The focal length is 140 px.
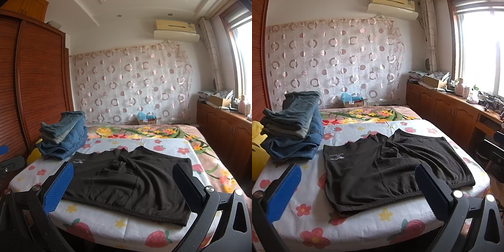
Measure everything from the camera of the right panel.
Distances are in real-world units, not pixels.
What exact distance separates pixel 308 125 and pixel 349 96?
1.747 meters

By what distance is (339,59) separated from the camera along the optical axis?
1.887 m

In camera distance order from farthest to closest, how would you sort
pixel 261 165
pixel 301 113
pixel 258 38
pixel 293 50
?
1. pixel 293 50
2. pixel 258 38
3. pixel 261 165
4. pixel 301 113

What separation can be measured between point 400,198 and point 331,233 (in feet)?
0.517

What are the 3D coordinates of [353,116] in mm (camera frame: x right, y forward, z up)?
(-251, 1397, 98)

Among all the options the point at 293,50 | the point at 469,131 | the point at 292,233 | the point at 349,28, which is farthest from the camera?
the point at 349,28

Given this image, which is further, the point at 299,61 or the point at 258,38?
the point at 299,61

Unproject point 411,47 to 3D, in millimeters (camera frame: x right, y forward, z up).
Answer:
(675, 2159, 1436)

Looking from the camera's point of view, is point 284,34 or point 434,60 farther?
point 434,60

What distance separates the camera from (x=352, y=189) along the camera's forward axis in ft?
0.906

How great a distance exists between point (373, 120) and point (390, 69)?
4.144 feet

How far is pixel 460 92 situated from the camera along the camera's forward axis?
156.3cm

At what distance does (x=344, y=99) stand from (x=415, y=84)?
1.225 m

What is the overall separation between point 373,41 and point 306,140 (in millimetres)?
2126

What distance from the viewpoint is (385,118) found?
55.29 inches

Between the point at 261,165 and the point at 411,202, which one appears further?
the point at 261,165

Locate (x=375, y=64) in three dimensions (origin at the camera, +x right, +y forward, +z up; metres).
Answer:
(-0.018, 2.089, 1.017)

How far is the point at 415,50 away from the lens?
7.218 ft

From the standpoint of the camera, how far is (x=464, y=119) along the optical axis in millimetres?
1329

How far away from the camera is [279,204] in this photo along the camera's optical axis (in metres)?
0.056

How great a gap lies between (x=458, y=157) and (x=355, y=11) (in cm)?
237.5

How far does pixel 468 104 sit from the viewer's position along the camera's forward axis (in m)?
1.251

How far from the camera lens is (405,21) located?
189.8 cm
